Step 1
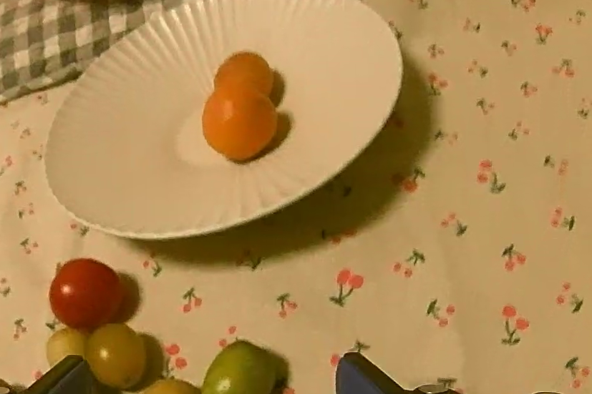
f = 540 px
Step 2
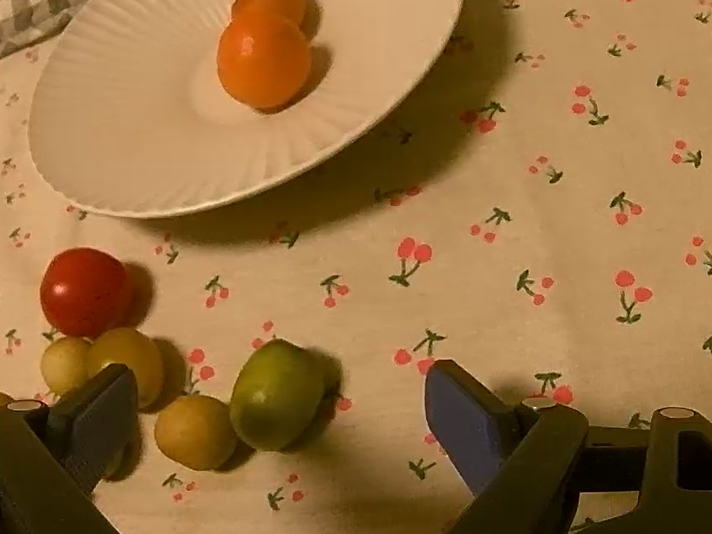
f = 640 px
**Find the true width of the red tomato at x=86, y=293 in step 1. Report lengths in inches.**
1.5 in

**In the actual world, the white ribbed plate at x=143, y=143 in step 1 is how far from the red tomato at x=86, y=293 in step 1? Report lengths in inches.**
4.4 in

